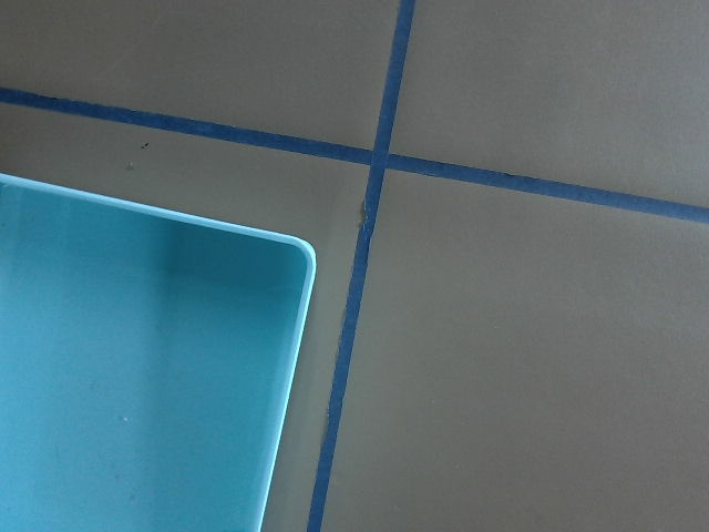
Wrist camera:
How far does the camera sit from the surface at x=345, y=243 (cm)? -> 35.7 cm
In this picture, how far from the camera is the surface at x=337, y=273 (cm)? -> 36.0 cm
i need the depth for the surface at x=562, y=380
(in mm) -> 364 mm
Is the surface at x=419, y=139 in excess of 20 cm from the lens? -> yes
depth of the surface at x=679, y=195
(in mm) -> 350 mm
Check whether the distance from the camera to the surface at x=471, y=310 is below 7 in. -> no
